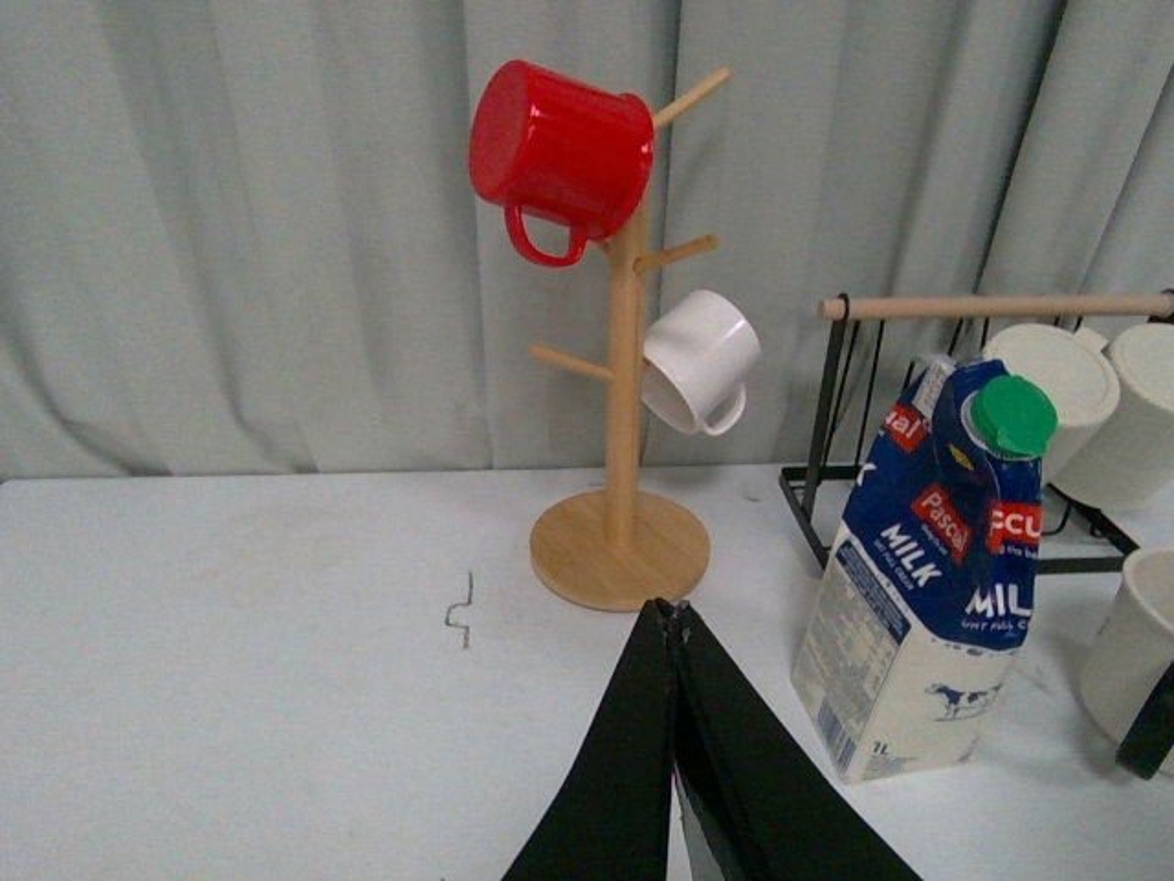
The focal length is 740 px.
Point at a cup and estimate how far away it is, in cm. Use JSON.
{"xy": [703, 347], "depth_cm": 44.4}
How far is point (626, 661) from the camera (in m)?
0.085
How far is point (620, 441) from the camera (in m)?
0.460
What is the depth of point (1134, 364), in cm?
42.5
